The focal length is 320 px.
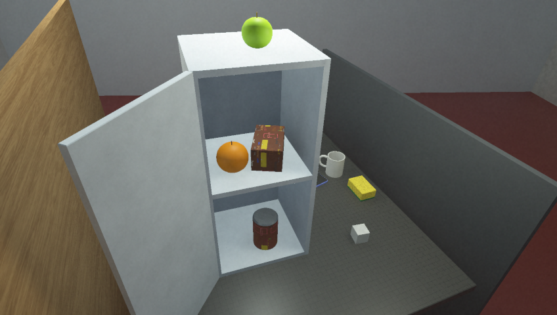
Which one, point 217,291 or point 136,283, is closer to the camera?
point 136,283

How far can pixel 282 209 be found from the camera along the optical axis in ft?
3.66

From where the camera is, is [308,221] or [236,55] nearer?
[236,55]

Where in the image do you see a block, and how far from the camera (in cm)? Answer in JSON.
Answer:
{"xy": [360, 233], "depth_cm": 99.9}

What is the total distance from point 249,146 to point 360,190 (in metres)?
0.48

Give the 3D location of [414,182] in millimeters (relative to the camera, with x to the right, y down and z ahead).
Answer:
(492, 89, 1174)

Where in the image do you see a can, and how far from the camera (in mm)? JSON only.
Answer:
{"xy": [265, 228], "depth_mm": 915}

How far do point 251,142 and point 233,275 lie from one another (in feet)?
1.25

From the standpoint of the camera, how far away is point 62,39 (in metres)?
0.91

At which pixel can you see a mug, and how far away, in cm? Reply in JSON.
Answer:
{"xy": [334, 165], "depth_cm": 126.1}

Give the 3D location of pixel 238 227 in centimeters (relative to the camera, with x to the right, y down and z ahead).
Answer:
(-13.0, 22.5, 104.4)

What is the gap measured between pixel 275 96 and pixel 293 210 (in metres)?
0.35

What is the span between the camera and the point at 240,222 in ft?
3.49

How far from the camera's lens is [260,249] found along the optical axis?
968 millimetres

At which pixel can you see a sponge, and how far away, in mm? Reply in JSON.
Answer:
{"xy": [361, 188], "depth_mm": 1180}

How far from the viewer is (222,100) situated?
2.897 feet

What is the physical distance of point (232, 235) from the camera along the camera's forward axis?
101.5cm

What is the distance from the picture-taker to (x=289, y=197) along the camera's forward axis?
1.02 metres

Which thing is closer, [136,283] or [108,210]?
[108,210]

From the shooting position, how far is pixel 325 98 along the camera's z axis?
0.69 meters

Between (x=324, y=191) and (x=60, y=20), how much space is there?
0.99 m
